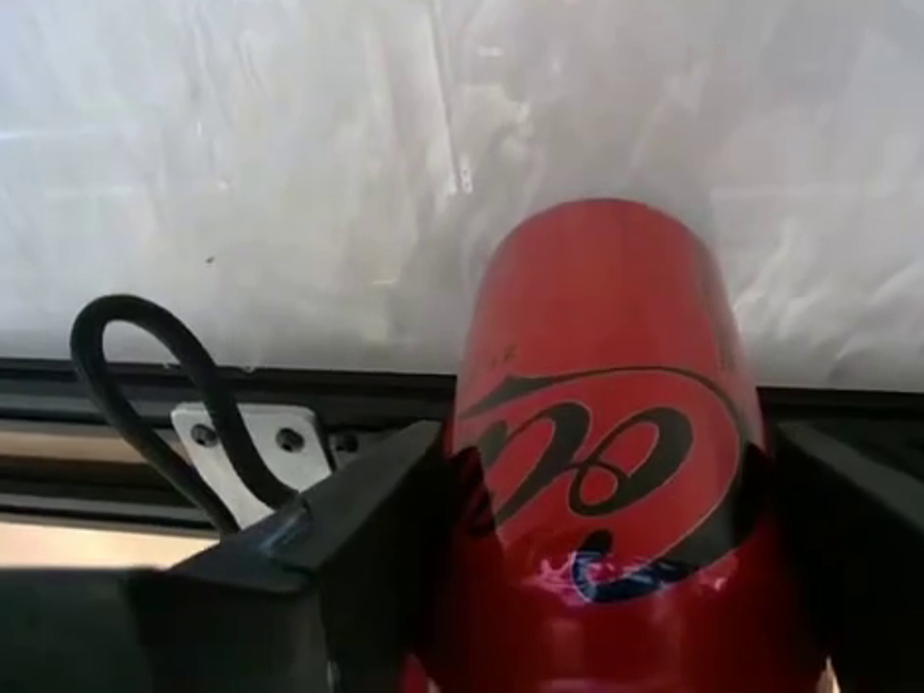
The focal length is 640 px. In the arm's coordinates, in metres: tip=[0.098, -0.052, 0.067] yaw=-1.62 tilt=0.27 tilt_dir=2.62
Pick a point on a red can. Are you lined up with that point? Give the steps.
Red can: at (608, 446)
Spot straight below the gripper: (601, 247)
Offset right in the image ≈ 0.003 m
Offset up in the image ≈ 0.016 m (measured parallel to the ground, though from here the point appears below the landing spot)
Image right, in the arm's axes = (cos(yaw), sin(yaw)) = (cos(-1.62), sin(-1.62)) = (-0.049, -0.999)
Image up, in the arm's axes = (-sin(yaw), cos(yaw)) = (0.999, -0.049)
Move = offset right × image right + offset up × image up = 0.003 × (-0.049, -0.999) + 0.016 × (0.999, -0.049) = (0.016, -0.004) m
Target = tip + move = (0.098, -0.052) + (0.016, -0.004) = (0.114, -0.056) m
Length of the move = √(0.016² + (-0.004)²) = 0.016 m
Lined up (within 0.02 m)? 0.016 < 0.02, so yes
